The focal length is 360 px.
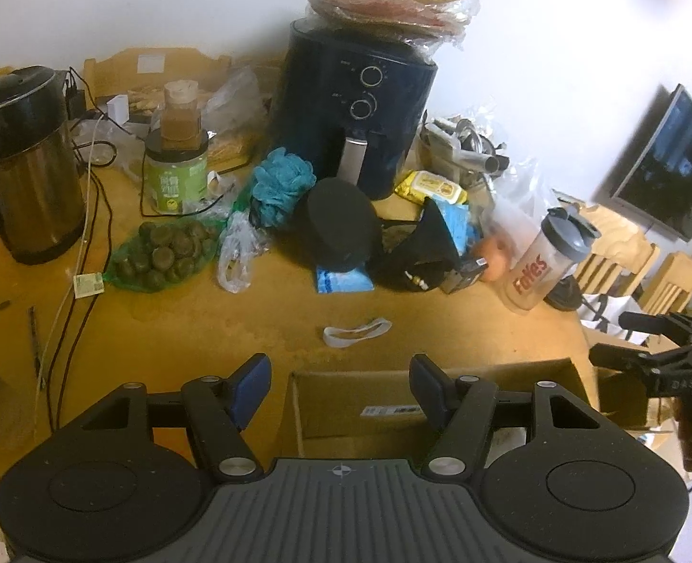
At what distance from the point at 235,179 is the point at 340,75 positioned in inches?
9.27

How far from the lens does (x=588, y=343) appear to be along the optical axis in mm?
549

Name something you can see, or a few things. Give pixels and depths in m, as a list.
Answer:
- teal loofah (283, 182): 0.453 m
- cardboard box (344, 411): 0.253 m
- air fryer (354, 120): 0.467 m

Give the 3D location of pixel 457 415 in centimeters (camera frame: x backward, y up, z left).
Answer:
(-7.5, -3.1, -2.6)

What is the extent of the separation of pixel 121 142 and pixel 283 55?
41.2cm

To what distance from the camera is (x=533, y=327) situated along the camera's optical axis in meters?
0.529

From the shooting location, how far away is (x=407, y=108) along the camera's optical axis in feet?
1.572

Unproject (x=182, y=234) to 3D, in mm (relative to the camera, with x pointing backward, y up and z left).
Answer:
(-413, 59, 207)

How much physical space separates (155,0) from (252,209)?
0.622 m

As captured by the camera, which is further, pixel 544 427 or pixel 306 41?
pixel 306 41

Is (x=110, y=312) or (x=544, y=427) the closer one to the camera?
(x=544, y=427)

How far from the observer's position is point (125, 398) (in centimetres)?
7.5

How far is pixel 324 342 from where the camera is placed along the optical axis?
41.5 cm

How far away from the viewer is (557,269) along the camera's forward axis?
45.3 cm

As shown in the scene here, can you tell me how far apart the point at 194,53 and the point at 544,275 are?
2.771 ft

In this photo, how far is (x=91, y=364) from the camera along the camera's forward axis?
0.310 m

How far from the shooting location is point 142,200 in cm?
48.4

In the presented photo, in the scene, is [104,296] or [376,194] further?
[376,194]
